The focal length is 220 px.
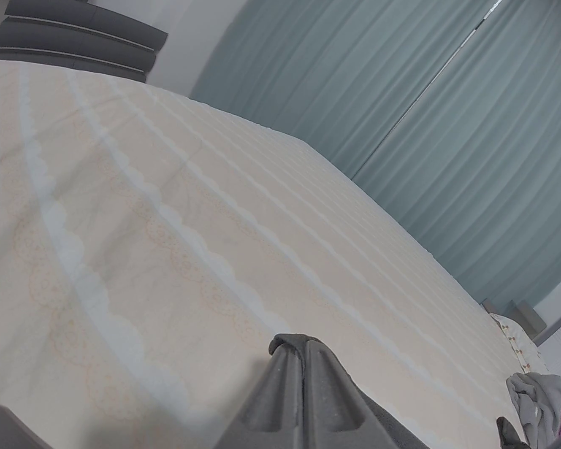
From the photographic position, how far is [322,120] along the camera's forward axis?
1378 mm

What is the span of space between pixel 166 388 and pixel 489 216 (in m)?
1.660

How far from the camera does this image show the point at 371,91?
1.201 meters

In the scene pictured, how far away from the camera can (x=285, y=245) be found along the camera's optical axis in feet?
0.734

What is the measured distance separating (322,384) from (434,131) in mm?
1510

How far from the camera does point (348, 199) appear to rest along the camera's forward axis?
635 mm

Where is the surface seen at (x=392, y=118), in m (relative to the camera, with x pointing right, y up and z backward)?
(0.683, 0.669, -1.182)

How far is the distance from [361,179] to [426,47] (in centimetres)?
99.0

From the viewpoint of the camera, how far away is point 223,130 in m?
0.431

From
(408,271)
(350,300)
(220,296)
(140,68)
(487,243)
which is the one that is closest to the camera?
(220,296)

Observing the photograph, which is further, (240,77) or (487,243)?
(240,77)

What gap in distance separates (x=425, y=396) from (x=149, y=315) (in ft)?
0.800

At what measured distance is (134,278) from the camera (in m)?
0.108

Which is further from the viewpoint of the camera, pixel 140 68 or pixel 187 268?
pixel 140 68

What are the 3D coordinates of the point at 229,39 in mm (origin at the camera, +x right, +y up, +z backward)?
(-472, 1596, -1553)

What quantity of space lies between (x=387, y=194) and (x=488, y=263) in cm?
86.2

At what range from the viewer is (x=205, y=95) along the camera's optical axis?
1.772 meters

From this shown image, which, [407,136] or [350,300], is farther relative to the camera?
[407,136]

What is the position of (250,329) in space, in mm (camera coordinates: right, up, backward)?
(-19, -64, -126)

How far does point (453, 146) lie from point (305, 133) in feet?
3.176

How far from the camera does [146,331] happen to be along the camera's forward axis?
0.300 ft

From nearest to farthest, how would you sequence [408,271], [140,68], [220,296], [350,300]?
1. [220,296]
2. [350,300]
3. [408,271]
4. [140,68]

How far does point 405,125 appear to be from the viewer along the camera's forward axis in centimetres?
115.7
